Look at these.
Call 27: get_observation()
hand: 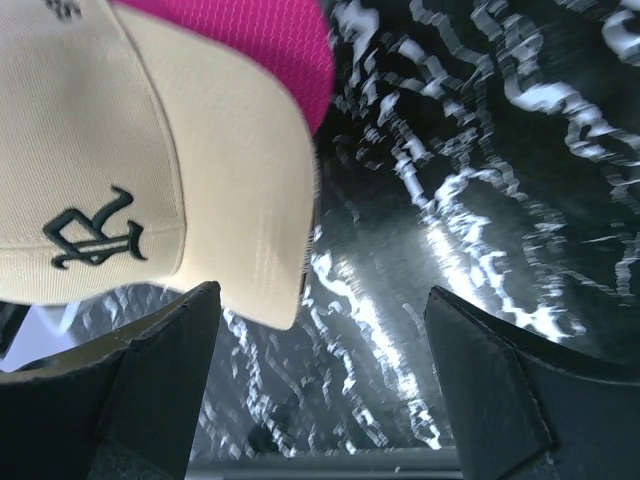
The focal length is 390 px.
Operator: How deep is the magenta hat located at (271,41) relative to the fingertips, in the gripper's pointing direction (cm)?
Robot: 11.3 centimetres.
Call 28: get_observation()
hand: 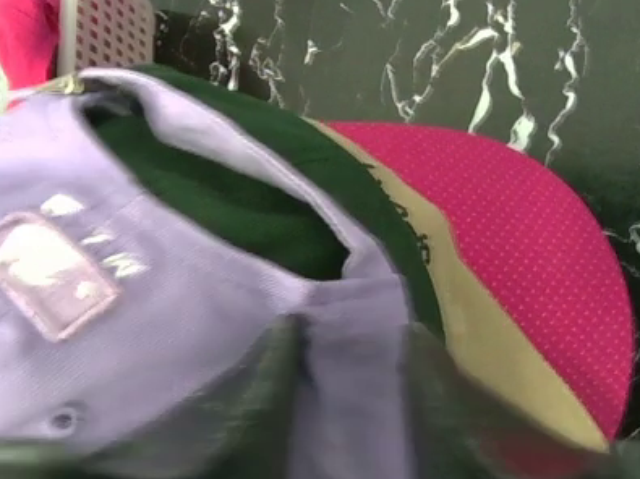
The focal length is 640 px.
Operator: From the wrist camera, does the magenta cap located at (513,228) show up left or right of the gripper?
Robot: Right.
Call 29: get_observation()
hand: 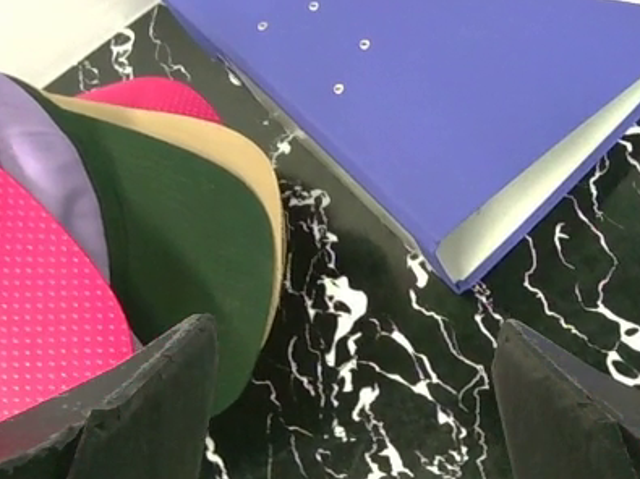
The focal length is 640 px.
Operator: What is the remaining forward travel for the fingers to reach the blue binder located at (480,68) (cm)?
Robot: 21.6 centimetres.
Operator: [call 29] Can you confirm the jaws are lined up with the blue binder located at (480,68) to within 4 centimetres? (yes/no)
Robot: No.
